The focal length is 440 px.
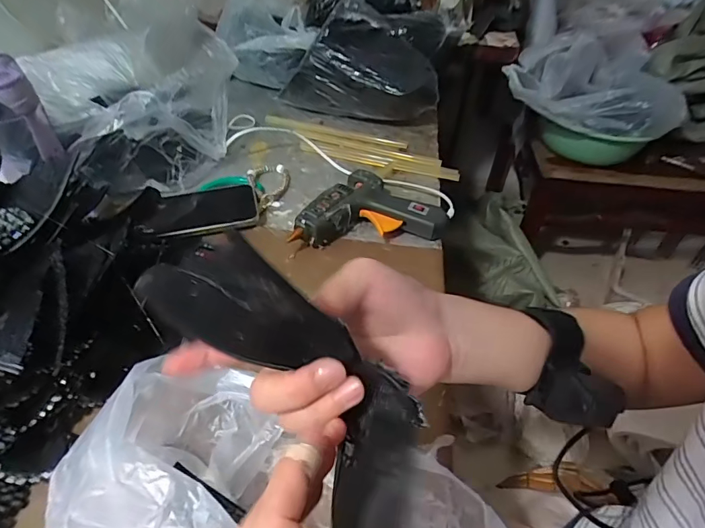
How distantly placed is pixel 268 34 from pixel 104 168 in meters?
0.411

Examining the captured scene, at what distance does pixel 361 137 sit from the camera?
776 millimetres

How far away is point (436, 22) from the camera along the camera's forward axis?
92.9cm

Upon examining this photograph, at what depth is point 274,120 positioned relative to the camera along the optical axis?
0.814 m

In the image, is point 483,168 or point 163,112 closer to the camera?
point 163,112

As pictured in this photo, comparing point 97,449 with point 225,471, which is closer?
point 97,449

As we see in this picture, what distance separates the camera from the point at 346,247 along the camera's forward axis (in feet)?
1.903

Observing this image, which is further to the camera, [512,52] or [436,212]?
[512,52]

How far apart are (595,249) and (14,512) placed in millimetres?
1750

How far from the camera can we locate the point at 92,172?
59.9 centimetres

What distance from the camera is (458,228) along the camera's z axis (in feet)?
3.979

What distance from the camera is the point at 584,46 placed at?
0.932 meters

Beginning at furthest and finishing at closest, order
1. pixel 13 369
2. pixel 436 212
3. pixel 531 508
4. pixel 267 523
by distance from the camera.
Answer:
1. pixel 436 212
2. pixel 531 508
3. pixel 13 369
4. pixel 267 523

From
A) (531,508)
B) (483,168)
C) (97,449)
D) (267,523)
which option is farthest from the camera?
(483,168)

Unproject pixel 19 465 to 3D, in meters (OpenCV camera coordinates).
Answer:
(-0.291, 0.176, 0.382)

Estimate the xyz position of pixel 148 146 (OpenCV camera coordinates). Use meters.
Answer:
(-0.282, -0.162, 0.603)

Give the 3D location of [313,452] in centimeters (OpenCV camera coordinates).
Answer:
(-1.6, 7.5, 17.3)

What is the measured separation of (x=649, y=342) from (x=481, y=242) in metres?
0.881

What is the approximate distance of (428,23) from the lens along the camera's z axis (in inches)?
36.63

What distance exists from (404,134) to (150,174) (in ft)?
1.429

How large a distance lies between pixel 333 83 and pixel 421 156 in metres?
0.208

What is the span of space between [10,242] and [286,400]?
0.305m

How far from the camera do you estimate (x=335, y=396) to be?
0.690 feet
